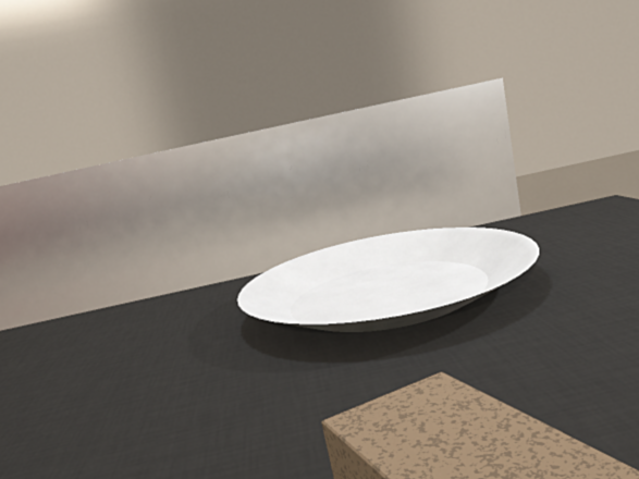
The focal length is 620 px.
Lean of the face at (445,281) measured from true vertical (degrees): 90°
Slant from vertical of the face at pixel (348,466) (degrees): 0°
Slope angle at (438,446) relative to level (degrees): 0°
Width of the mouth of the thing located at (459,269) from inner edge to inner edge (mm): 252 mm
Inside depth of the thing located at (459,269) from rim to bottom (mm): 22 mm
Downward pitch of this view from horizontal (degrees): 12°
